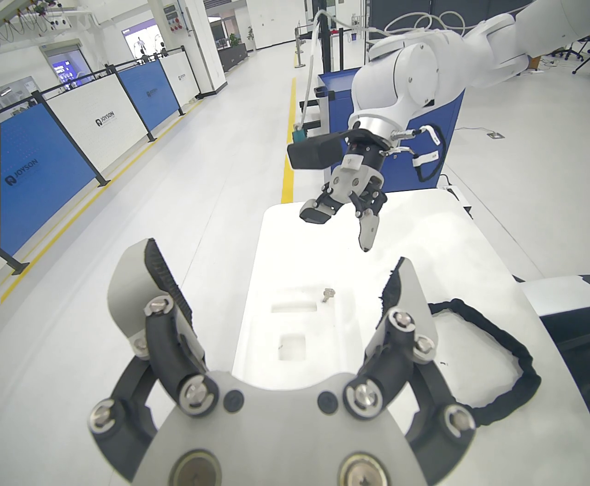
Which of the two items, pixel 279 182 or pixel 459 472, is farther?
pixel 279 182

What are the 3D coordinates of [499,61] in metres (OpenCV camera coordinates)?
(0.328, -0.280, 0.290)

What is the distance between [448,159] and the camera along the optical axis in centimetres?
187.8

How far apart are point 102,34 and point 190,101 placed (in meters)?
2.29

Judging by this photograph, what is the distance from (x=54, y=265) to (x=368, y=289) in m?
2.62

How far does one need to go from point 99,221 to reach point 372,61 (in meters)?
2.82

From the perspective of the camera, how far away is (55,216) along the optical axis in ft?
7.82

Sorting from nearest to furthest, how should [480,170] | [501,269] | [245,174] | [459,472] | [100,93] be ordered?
[459,472], [501,269], [480,170], [245,174], [100,93]

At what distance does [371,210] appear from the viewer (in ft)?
0.96

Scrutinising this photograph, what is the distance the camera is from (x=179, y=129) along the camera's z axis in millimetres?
4007

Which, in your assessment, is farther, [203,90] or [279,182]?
[203,90]

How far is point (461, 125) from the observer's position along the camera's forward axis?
2245mm

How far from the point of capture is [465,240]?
1.765 feet

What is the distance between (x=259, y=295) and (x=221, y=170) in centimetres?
227.6

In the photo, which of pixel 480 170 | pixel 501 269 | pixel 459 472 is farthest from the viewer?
pixel 480 170

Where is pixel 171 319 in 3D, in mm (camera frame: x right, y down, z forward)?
(-39, 26, 77)

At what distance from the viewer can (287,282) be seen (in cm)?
55.4

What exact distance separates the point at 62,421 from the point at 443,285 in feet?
5.65

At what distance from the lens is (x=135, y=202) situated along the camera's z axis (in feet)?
7.73

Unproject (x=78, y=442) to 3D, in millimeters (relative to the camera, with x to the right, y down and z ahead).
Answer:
(-945, 910, 893)

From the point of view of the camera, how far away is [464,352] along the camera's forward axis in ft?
1.22

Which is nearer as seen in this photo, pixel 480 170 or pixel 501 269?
pixel 501 269

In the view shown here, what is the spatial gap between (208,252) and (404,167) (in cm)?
136.4
